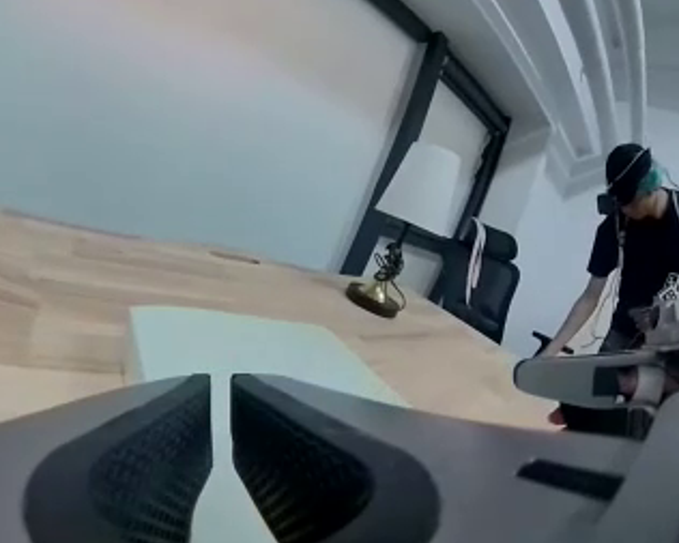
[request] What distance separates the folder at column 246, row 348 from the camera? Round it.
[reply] 28 centimeters
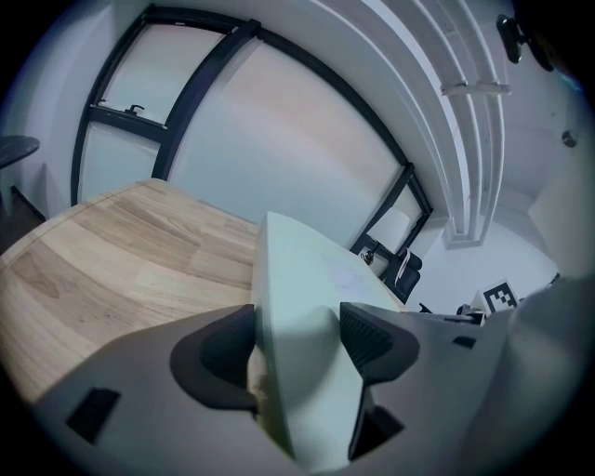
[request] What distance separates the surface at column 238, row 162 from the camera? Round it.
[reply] 75 centimeters
